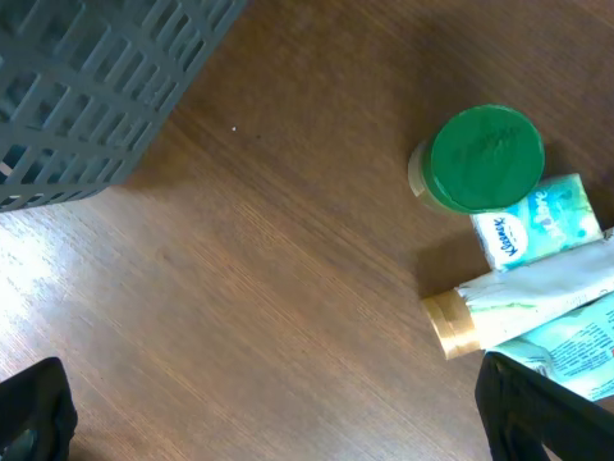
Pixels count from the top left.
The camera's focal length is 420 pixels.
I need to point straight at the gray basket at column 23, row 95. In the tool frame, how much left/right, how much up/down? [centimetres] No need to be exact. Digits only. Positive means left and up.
(11, 5)
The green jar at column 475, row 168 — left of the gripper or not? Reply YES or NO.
NO
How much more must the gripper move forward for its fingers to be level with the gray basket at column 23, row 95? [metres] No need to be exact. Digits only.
0.12
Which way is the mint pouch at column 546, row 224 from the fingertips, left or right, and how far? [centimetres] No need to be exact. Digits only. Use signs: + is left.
-19
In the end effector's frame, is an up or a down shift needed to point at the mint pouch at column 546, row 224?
down
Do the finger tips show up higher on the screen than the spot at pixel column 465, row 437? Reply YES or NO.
YES
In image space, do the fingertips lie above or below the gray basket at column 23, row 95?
below
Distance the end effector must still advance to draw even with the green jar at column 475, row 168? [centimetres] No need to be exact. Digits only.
17
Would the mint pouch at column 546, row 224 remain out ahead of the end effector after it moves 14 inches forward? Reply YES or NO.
NO
